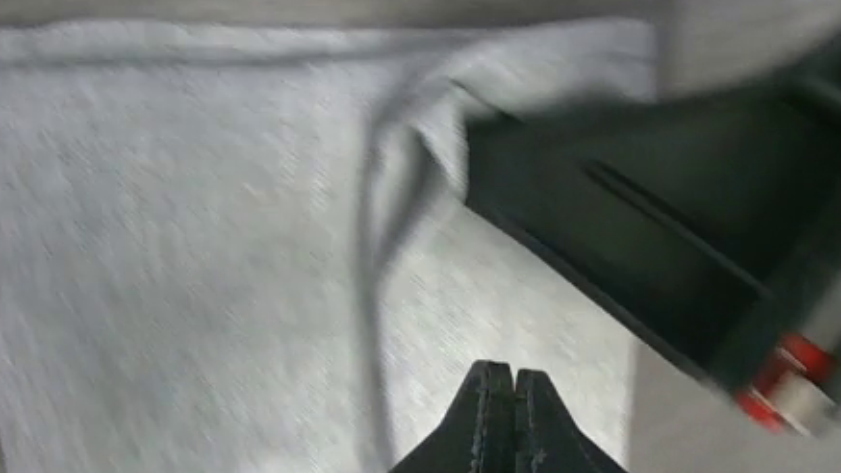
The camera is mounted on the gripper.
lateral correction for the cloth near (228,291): Left
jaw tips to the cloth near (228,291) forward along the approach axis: 1.1 inches
